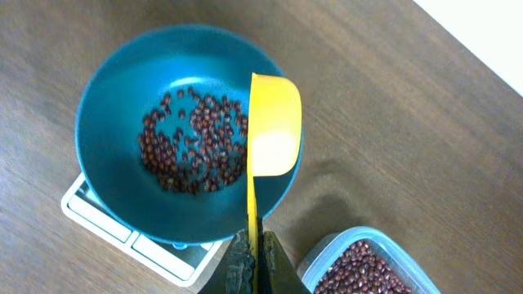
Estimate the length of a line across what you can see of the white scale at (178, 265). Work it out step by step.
Real size ≈ 15.5 cm
Opposite edges: (64, 197), (205, 266)
Apparent size = sqrt((205 - 64)^2 + (266 - 197)^2) = 157 px
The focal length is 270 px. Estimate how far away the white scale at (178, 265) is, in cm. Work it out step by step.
Depth = focal length * real size / apparent size = 270 * 15.5 / 157 = 26.7 cm
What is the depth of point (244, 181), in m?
0.263
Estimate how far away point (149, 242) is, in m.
0.266
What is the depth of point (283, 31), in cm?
33.7
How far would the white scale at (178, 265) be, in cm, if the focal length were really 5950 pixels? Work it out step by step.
Depth = focal length * real size / apparent size = 5950 * 15.5 / 157 = 587.4 cm
